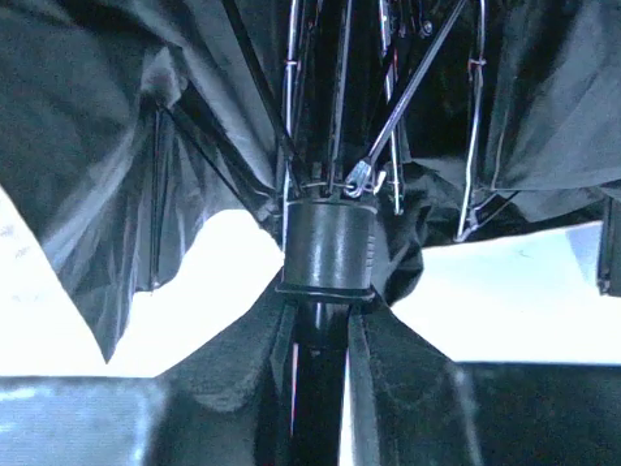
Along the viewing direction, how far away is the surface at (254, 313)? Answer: Looks like 4.4 inches.
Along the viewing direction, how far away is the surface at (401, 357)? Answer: Looks like 3.5 inches.
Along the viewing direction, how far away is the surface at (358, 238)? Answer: Looks like 4.4 inches.
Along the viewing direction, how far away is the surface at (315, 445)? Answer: Looks like 4.2 inches.
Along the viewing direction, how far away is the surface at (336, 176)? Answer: Looks like 4.4 inches.
